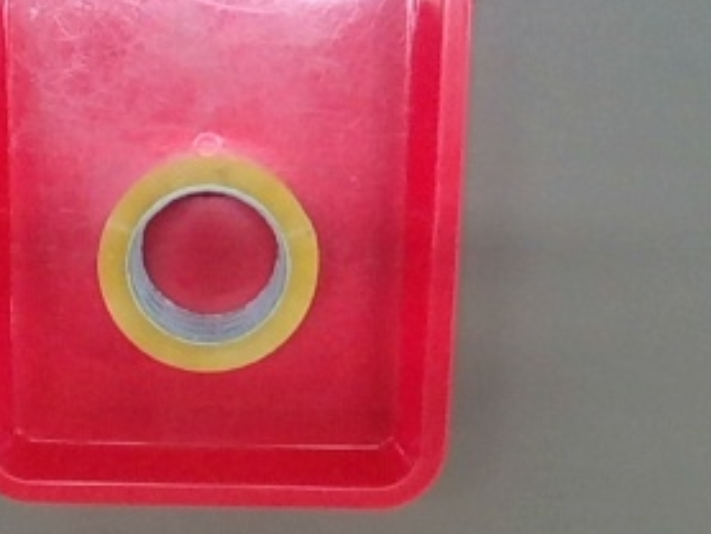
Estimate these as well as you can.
Camera distance of the point at (303,126)?
Options: 11.8 inches | 38.1 inches | 21.2 inches
-> 21.2 inches
Is the point at (182,226) at less than 10 inches from the camera?
Options: Yes | No
-> No
Quick sanity check: the point at (78,404) more than 50 inches out from the camera?
Options: No | Yes
-> No
dist the point at (602,366) to the point at (182,226)?
Options: 5.4 inches | 9.8 inches
-> 9.8 inches
Find the distance between the point at (241,129) and the camera.
Options: 39.2 inches | 21.0 inches | 73.1 inches | 136.3 inches
-> 21.0 inches
Can you tell if the point at (26,461) is more than 33 inches away from the camera?
Options: Yes | No
-> No
Could you work out the distance between the point at (471,525) and the point at (26,461)?
Options: 18.3 inches | 32.6 inches | 10.3 inches | 5.7 inches
-> 10.3 inches
